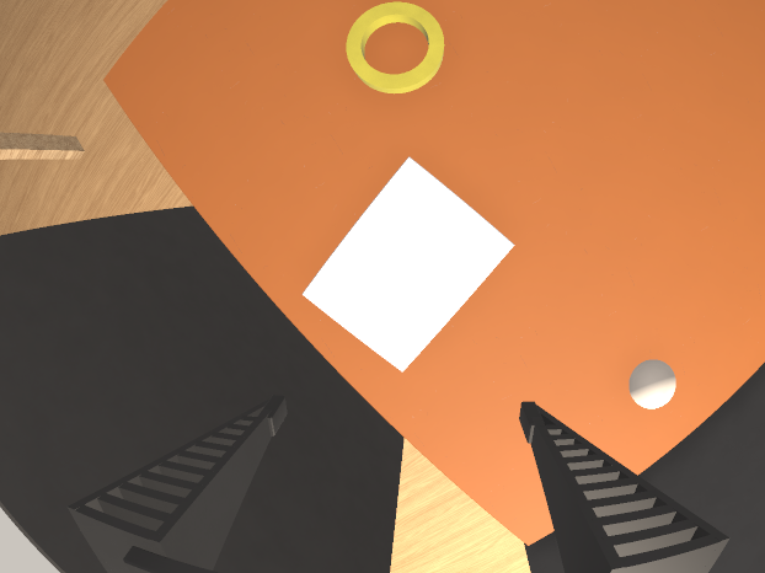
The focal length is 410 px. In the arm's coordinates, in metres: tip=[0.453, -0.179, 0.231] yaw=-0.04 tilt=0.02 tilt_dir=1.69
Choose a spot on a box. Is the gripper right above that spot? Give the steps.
Box: at (407, 266)
Where the gripper would land: (419, 272)
Error right in the picture ≈ -0.012 m
Error up in the picture ≈ 0.007 m
Picture right, in the arm's axes = (cos(yaw), sin(yaw)) = (cos(-0.04), sin(-0.04)) = (0.999, -0.040)
Picture up, in the arm's axes = (-sin(yaw), cos(yaw)) = (0.040, 0.999)
Move = error right · picture right + error up · picture up = -0.012 · (0.999, -0.040) + 0.007 · (0.040, 0.999) = (-0.012, 0.007) m
Target = tip + move = (0.453, -0.179) + (-0.012, 0.007) = (0.441, -0.172) m
Length of the move = √((-0.012)² + 0.007²) = 0.014 m
Lined up (within 0.02 m)? 0.014 < 0.02, so yes
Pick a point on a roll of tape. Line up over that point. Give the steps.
Roll of tape: at (386, 17)
Where the gripper would land: (419, 272)
Error right in the picture ≈ -0.038 m
Error up in the picture ≈ 0.294 m
Picture right, in the arm's axes = (cos(yaw), sin(yaw)) = (cos(-0.04), sin(-0.04)) = (0.999, -0.040)
Picture up, in the arm's axes = (-sin(yaw), cos(yaw)) = (0.040, 0.999)
Move = error right · picture right + error up · picture up = -0.038 · (0.999, -0.040) + 0.294 · (0.040, 0.999) = (-0.026, 0.295) m
Target = tip + move = (0.453, -0.179) + (-0.026, 0.295) = (0.427, 0.116) m
Length of the move = √((-0.026)² + 0.295²) = 0.296 m
Already lined up (within 0.02 m)? 0.296 ≥ 0.02, so no
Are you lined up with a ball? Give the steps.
Ball: at (652, 384)
Where the gripper would land: (419, 272)
Error right in the picture ≈ 0.295 m
Error up in the picture ≈ -0.136 m
Picture right, in the arm's axes = (cos(yaw), sin(yaw)) = (cos(-0.04), sin(-0.04)) = (0.999, -0.040)
Picture up, in the arm's axes = (-sin(yaw), cos(yaw)) = (0.040, 0.999)
Move = error right · picture right + error up · picture up = 0.295 · (0.999, -0.040) + (-0.136) · (0.040, 0.999) = (0.289, -0.148) m
Target = tip + move = (0.453, -0.179) + (0.289, -0.148) = (0.742, -0.327) m
Length of the move = √(0.289² + (-0.148)²) = 0.325 m
Lined up (within 0.02 m)? 0.325 ≥ 0.02, so no
